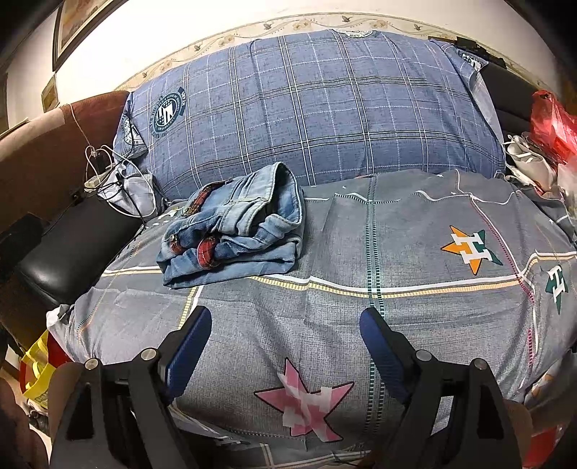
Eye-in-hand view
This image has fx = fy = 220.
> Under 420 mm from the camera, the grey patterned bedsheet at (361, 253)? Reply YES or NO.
YES
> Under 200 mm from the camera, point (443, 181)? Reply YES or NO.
NO
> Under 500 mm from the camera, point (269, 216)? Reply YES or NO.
YES
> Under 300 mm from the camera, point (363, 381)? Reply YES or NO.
YES
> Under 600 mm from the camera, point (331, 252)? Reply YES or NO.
YES
